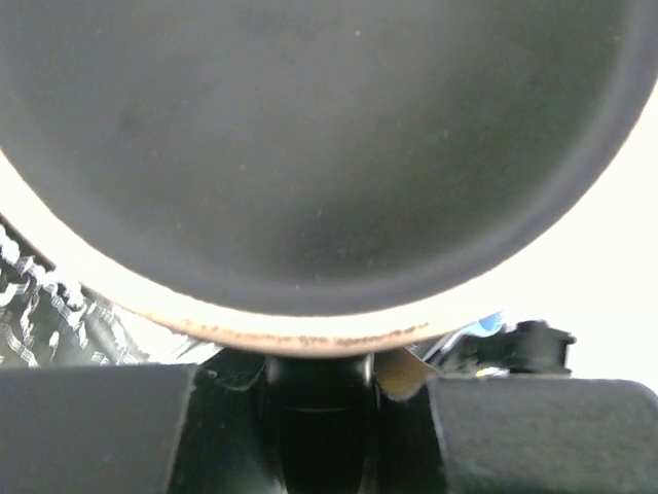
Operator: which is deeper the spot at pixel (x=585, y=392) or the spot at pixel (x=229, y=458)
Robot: spot at pixel (x=229, y=458)
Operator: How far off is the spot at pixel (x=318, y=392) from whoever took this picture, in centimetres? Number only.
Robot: 7.6
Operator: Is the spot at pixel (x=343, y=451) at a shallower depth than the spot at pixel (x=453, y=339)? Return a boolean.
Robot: true
